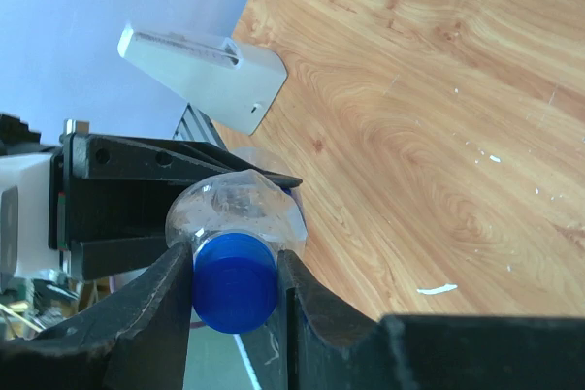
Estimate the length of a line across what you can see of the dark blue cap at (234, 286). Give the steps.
Physical span ≈ 3.2 cm
Opposite edges: (234, 233), (234, 333)
Span in pixels = 333 - 233 = 100 px
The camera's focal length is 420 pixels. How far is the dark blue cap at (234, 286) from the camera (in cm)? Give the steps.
Distance = focal length × physical span / span in pixels = 420 × 3.2 / 100 = 13.4 cm
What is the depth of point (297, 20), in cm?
54.9
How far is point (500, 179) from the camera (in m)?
0.296
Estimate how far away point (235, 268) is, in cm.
13.0
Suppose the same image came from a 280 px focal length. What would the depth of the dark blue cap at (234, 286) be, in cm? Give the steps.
Distance = focal length × physical span / span in pixels = 280 × 3.2 / 100 = 9.0 cm
